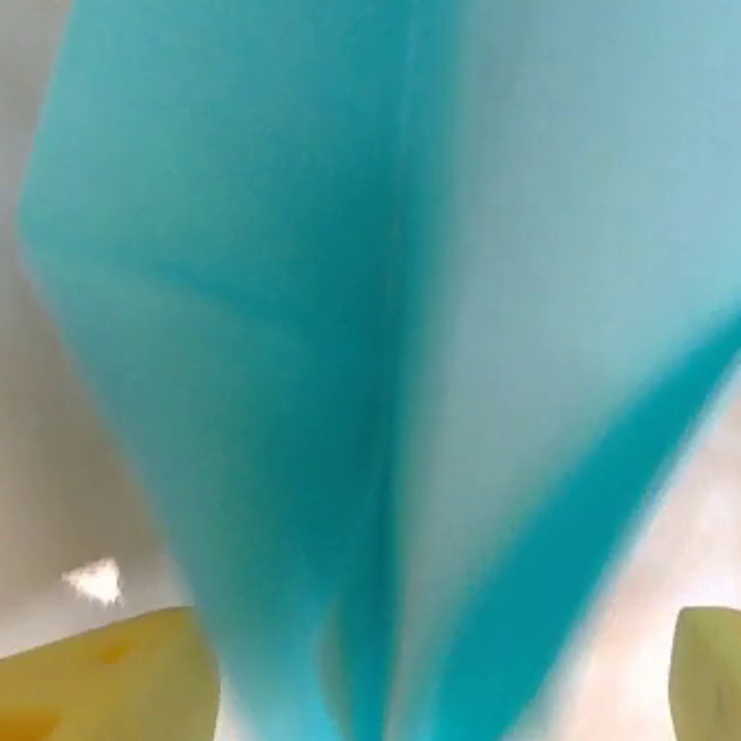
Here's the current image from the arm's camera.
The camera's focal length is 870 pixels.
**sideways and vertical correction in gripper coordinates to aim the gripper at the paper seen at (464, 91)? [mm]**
2 mm right and 52 mm up

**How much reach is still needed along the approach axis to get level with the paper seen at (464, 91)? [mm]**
36 mm

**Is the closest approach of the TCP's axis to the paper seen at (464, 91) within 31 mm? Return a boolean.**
false

